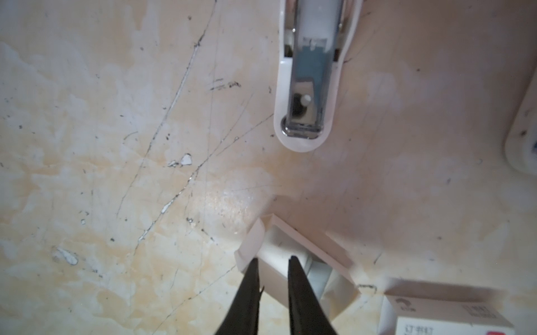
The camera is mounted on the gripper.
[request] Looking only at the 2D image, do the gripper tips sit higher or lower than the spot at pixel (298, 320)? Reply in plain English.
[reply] In the 2D image, the gripper tips appear higher than the spot at pixel (298, 320).
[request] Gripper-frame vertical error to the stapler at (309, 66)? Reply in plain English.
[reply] The gripper's vertical error to the stapler at (309, 66), expressed in its own frame, is 8.6 cm up.
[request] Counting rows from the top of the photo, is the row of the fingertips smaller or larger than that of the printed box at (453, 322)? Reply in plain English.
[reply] The row number is smaller for the fingertips.
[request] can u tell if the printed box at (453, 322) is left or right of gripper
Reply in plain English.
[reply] The lateral correction needed for the printed box at (453, 322) is to the right.
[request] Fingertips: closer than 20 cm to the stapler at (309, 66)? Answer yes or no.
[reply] Yes.
